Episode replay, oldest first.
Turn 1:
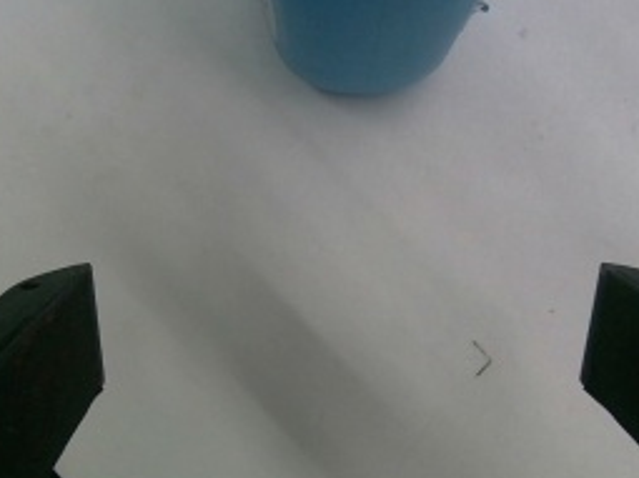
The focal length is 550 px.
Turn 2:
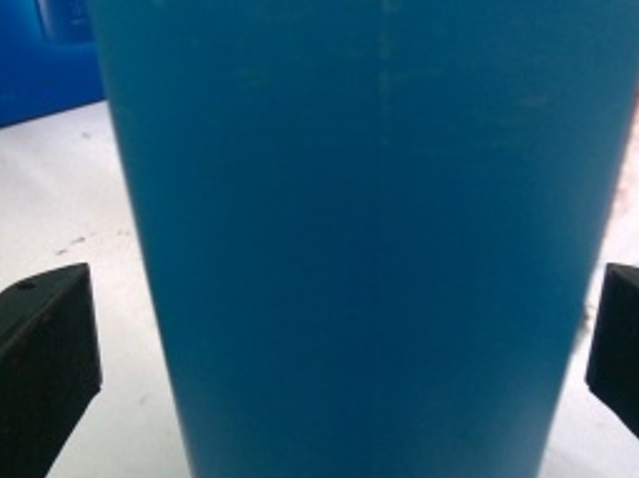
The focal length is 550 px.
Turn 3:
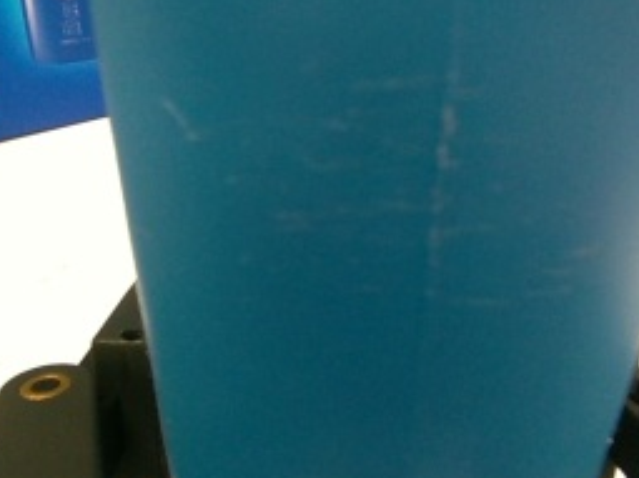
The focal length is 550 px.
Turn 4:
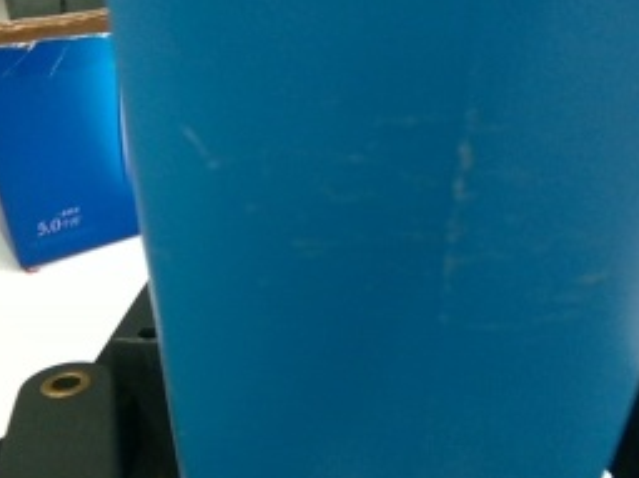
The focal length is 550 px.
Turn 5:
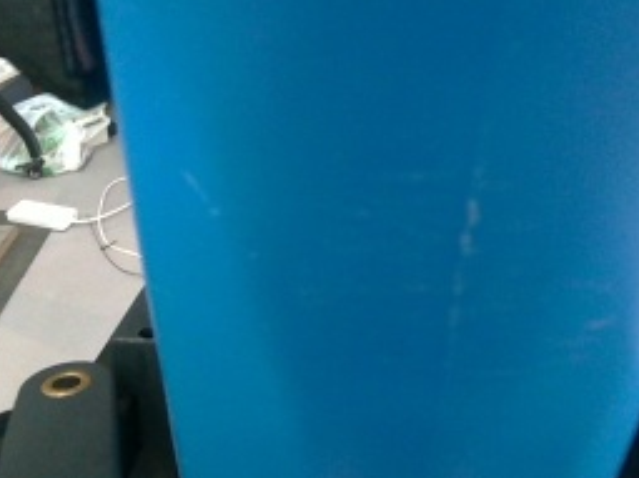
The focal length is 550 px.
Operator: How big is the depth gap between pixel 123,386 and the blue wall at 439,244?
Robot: approx. 3.3 cm
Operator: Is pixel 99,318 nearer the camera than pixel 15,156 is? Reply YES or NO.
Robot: YES
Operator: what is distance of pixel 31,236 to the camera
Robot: approx. 163.2 cm
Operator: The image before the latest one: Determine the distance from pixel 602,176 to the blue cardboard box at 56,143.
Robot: approx. 40.8 cm
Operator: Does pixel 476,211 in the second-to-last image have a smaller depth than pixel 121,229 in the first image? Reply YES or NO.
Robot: YES
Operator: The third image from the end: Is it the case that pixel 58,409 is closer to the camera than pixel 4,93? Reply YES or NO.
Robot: YES
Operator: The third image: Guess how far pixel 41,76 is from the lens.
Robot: approx. 37.8 cm
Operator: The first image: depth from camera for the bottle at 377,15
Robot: approx. 9.2 cm
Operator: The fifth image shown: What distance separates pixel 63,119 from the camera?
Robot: approx. 202.9 cm
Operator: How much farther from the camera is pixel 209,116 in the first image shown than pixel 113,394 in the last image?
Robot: 7.0 cm
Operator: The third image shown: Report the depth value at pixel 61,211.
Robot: approx. 28.6 cm
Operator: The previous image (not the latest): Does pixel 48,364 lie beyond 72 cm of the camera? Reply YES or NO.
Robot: NO
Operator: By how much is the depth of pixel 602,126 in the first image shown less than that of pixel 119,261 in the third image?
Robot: 10.6 cm
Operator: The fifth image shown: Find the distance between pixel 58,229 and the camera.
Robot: approx. 165.9 cm
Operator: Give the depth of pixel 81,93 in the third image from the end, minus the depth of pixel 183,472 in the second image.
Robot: 26.0 cm
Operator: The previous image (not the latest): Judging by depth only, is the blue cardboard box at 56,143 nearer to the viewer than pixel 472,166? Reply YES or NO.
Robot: NO
